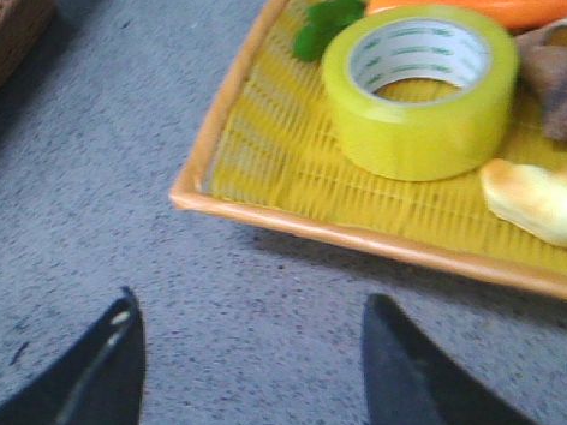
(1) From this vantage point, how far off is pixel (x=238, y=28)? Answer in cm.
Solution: 49.6 cm
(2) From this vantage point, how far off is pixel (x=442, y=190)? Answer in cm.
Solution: 35.6 cm
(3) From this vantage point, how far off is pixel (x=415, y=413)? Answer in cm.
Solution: 8.7 cm
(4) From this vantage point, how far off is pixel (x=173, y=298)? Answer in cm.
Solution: 35.3 cm
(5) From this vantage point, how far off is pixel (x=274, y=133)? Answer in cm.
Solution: 37.7 cm
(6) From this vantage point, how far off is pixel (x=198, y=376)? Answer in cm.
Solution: 32.2 cm
